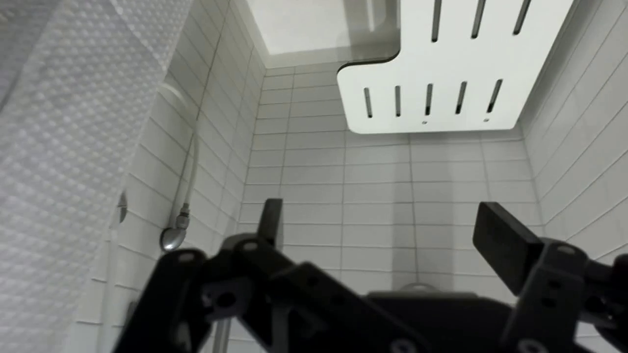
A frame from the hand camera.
Estimate the distance between the camera and pixel 453,194. (in mm) Reply in plain English.
The camera sees pixel 453,194 at a depth of 1131 millimetres.
Can you see the curtain? Reply YES or NO.
YES.
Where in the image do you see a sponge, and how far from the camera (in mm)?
I'd need a view that shows the sponge, and this one doesn't.
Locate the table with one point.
No table in view, so I can't say.
